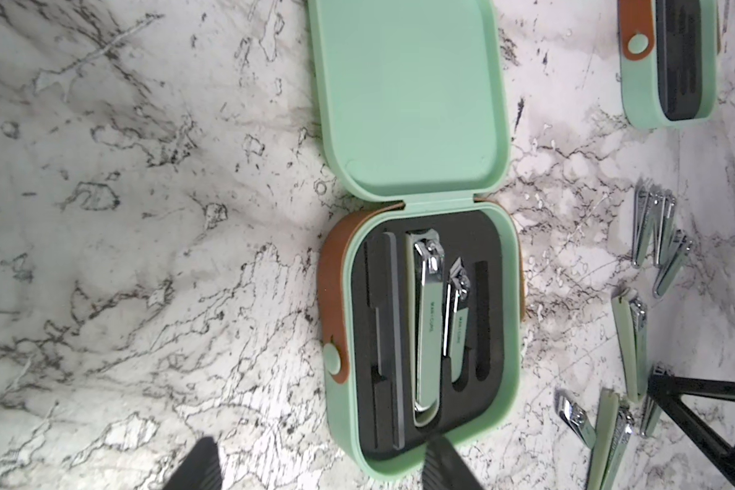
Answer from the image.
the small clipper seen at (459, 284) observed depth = 19.6 centimeters
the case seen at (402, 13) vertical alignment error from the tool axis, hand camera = Up 8.3 centimeters
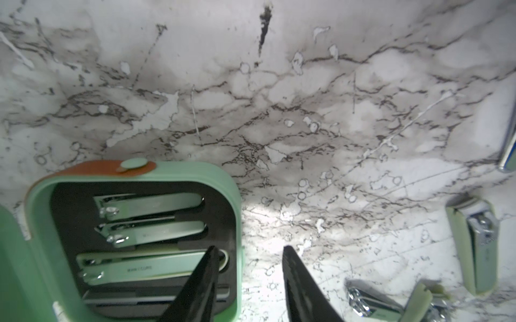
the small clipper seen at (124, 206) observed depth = 9.3 centimeters
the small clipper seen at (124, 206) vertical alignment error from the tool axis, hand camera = Up 2.5 centimeters
